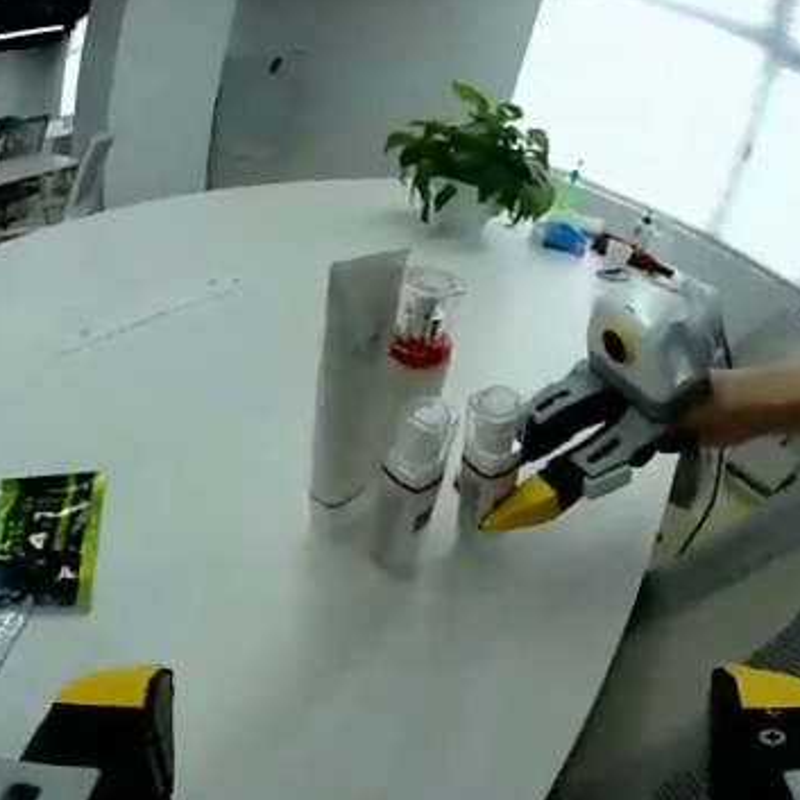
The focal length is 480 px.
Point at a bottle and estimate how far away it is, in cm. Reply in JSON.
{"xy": [415, 461], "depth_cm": 24.8}
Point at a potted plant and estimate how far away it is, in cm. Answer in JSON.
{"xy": [472, 171], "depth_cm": 87.4}
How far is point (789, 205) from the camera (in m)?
1.587
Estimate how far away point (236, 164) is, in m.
2.890
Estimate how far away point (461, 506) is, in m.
0.310
